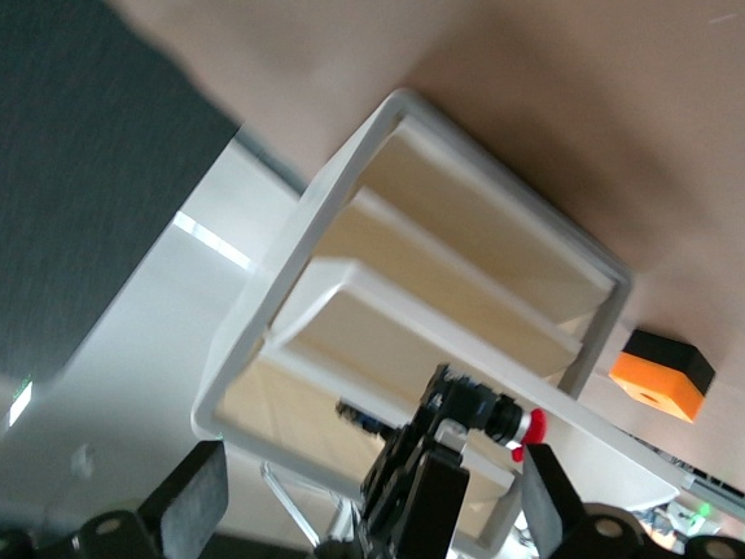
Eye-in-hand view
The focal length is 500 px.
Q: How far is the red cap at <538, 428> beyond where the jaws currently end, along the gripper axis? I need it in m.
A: 0.160 m
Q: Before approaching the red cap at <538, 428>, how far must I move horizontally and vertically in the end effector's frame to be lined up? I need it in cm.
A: right 9.7 cm, down 5.0 cm
